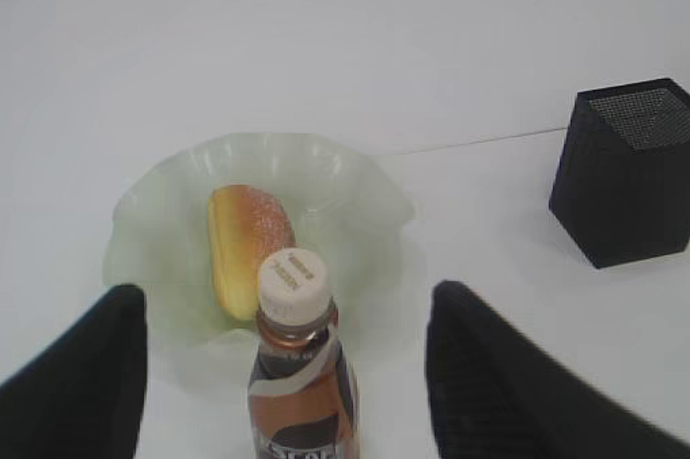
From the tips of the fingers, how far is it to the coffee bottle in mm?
199 mm
